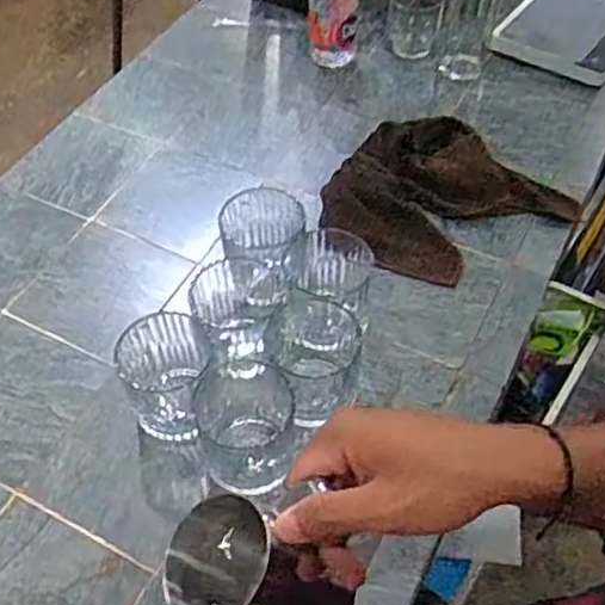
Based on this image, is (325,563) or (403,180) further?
(403,180)

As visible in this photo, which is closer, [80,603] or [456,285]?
[80,603]

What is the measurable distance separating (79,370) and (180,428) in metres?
0.132

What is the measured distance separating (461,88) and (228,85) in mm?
312

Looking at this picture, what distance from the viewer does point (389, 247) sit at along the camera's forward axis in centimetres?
79.4

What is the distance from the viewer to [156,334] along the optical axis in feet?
2.240

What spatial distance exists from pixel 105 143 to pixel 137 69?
0.588 feet

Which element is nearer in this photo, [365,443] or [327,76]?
[365,443]

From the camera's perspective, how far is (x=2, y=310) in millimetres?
767

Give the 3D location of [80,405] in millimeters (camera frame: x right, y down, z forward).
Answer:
(-212, 98, 692)

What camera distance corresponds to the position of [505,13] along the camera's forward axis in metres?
1.033

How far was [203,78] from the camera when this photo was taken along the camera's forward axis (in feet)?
3.353

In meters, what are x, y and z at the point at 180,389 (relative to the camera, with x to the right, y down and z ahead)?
(-0.113, 0.081, 0.672)

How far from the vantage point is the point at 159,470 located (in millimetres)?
648

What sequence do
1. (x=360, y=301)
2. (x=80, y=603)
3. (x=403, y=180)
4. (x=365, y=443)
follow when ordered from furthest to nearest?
(x=403, y=180) → (x=360, y=301) → (x=80, y=603) → (x=365, y=443)

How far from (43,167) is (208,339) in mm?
397

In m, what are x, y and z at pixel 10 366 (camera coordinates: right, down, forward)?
(-0.293, 0.065, 0.724)

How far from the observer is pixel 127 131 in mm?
960

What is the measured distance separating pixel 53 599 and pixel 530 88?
828 mm

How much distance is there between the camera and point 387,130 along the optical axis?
862mm

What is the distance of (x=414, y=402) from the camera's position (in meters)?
0.690

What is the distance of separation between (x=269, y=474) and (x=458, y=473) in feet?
0.968

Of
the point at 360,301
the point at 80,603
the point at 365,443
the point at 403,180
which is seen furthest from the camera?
the point at 403,180
